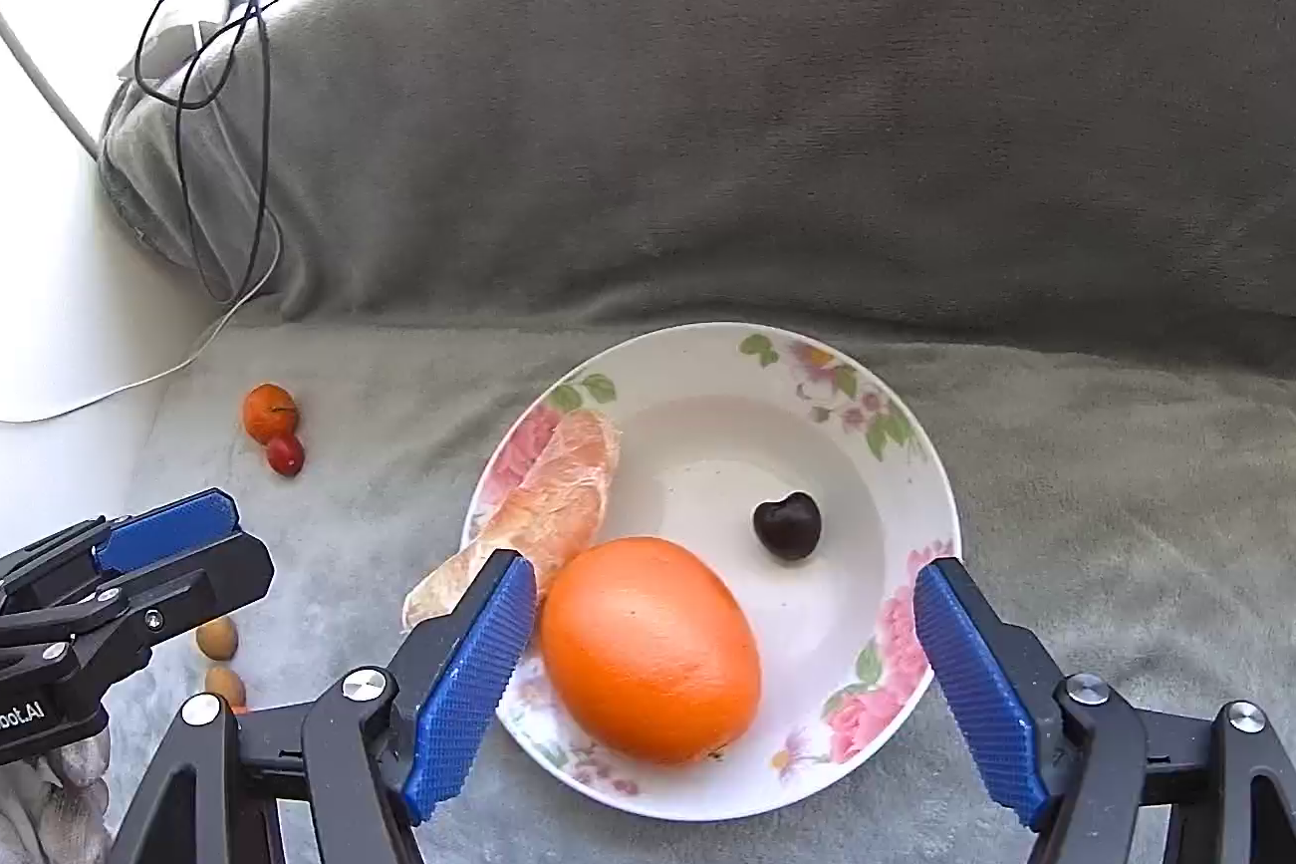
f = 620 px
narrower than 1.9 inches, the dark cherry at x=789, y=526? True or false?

true

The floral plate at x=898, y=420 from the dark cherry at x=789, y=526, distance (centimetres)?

About 5.2 centimetres apart.

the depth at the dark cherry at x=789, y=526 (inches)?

Somewhere near 8.2 inches.

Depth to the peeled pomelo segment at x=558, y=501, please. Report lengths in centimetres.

Roughly 20.2 centimetres.

